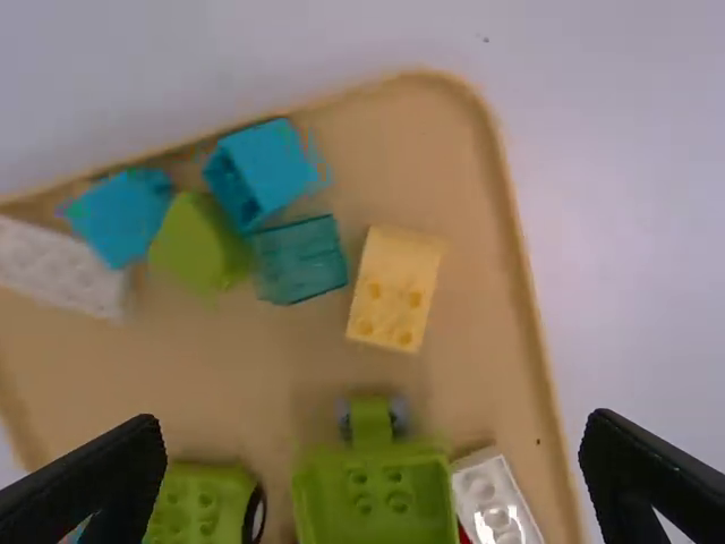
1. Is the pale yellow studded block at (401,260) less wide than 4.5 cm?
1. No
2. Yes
2
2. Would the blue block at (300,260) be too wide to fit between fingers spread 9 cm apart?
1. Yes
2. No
2
